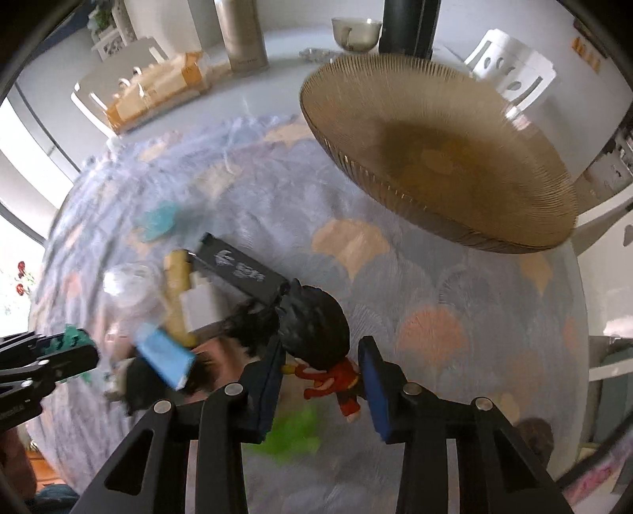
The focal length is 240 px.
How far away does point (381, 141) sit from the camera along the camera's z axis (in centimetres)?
21.6

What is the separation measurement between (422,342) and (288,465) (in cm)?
12.8

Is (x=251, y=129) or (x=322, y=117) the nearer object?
(x=322, y=117)

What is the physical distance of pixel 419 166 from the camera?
8.16 inches

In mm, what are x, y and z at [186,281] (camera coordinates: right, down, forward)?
(-103, 1, 170)

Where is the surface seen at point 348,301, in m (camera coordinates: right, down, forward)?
(0.020, 0.015, 0.168)

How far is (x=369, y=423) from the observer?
14.0cm

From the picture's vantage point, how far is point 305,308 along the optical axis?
107 mm

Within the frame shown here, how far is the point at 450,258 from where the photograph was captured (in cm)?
17.5

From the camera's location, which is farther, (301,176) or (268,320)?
(301,176)

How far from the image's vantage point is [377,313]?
6.48 inches

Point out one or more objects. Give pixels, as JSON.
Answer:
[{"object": "dark cylinder", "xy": [407, 23]}, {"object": "cup", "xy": [357, 33]}, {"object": "cardboard box", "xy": [157, 91]}, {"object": "ribbed brown glass bowl", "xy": [434, 157]}, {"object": "metal cylinder", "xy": [241, 34]}]

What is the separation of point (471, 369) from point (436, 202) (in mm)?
142

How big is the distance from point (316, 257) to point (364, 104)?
0.18 m

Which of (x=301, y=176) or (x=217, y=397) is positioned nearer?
(x=217, y=397)

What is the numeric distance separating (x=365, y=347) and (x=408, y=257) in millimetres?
96

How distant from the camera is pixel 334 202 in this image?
19.6cm

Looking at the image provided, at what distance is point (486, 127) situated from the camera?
0.635 ft
